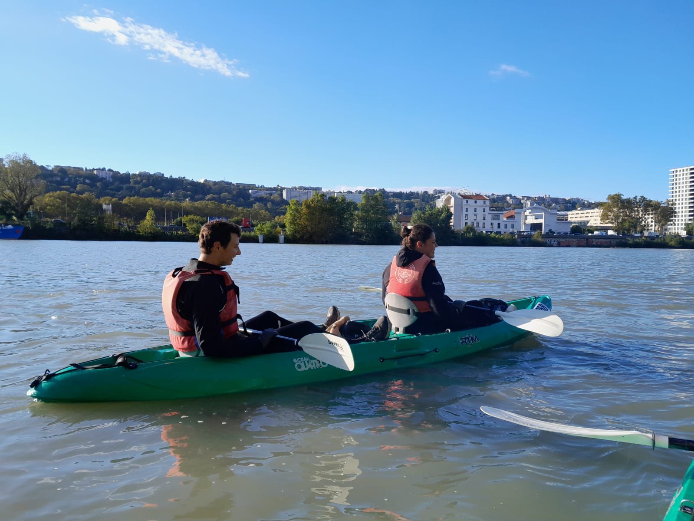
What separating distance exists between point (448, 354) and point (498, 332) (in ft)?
4.17

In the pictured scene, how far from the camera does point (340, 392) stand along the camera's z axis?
5285mm

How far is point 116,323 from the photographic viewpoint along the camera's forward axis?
8.58m

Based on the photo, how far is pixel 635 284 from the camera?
18.3m

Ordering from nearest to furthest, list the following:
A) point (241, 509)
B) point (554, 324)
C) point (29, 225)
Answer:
point (241, 509), point (554, 324), point (29, 225)

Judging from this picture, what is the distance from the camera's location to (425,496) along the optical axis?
10.4ft

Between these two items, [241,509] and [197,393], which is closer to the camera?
[241,509]

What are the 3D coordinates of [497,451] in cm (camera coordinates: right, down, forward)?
(116, 147, 387)

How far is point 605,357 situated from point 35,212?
262 ft

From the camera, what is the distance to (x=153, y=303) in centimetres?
1092

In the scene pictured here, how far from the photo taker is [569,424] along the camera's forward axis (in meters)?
4.51

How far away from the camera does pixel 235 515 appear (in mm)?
2914

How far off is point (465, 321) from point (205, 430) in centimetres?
420

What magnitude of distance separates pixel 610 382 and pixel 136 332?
21.9 feet

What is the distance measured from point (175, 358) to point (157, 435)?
0.94 m

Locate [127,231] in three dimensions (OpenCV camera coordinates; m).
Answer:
(-28.13, -3.70, 64.56)

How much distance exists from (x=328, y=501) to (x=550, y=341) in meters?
6.09

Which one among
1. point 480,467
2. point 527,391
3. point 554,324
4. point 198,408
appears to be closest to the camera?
point 480,467

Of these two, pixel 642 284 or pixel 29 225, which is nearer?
pixel 642 284

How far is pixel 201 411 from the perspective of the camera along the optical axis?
4555mm

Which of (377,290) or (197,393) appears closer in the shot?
(197,393)

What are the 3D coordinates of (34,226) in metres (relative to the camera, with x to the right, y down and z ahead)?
(-35.71, -3.90, 57.56)

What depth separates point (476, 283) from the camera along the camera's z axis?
17.6 metres
